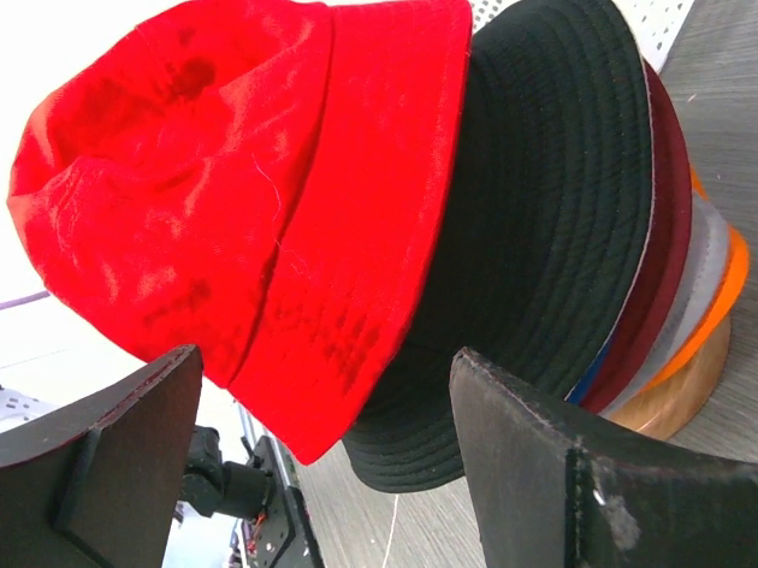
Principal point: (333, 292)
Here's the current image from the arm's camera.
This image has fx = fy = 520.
What translation, in cm, carries the fingertip point onto the bright red hat? Express it along the camera axes: x forward, y right, z up.
[3.3, -3.1, 6.4]
